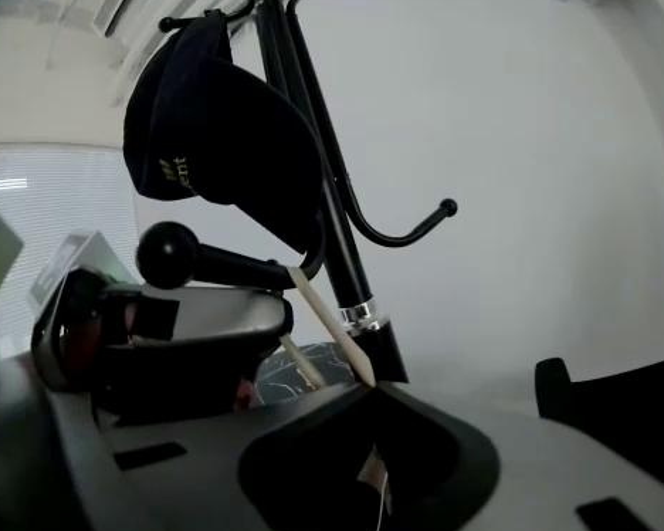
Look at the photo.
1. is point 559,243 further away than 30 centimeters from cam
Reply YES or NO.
YES
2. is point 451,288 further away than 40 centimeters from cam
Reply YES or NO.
YES
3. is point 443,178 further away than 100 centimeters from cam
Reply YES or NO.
NO
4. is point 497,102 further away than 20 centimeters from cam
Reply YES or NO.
YES
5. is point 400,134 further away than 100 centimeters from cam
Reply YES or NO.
NO
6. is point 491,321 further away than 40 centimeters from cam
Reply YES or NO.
YES
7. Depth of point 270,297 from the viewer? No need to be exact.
11 centimeters
